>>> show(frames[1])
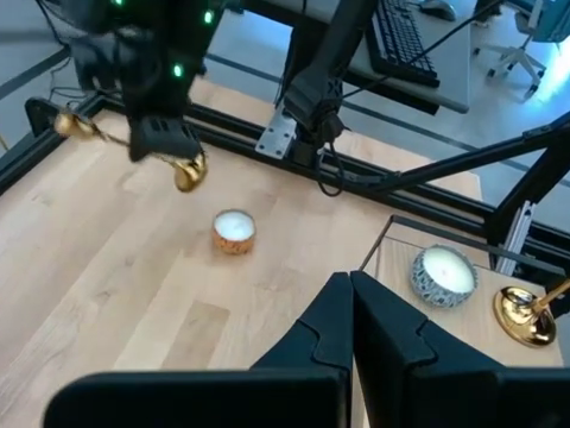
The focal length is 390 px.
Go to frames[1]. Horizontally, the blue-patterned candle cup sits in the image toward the right.
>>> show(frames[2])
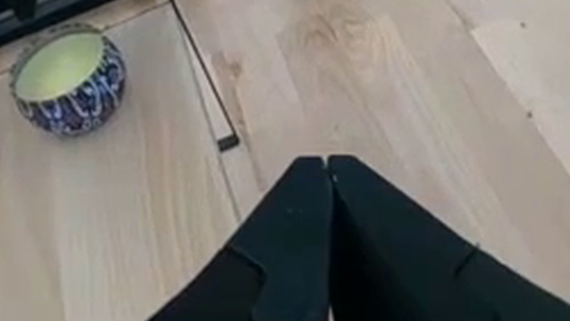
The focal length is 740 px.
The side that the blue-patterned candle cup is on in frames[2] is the left.
